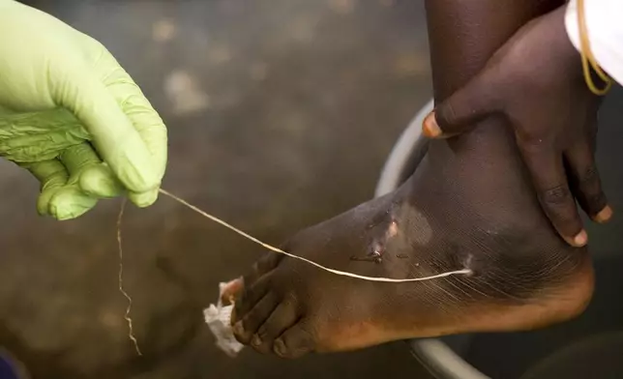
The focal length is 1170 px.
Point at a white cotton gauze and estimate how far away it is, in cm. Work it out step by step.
Location: (222, 325)
Endpoints: (219, 284), (231, 357)
Span in the image = √((231 − 219)² + (357 − 284)²) = 74 px
Real span ≈ 3.7 cm
Depth = focal length × real span ÷ span in the image = 1170 × 3.7 ÷ 74 = 58.5 cm
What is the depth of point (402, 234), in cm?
52.2
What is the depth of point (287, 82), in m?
0.750
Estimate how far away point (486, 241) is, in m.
0.497
